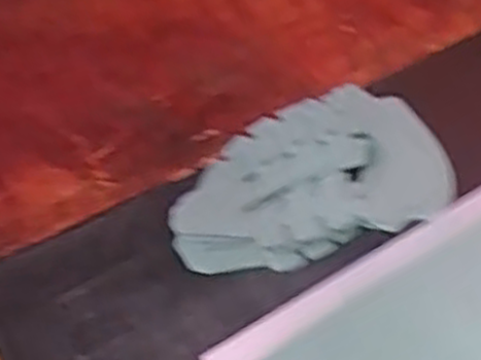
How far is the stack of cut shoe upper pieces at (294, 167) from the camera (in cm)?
64.6
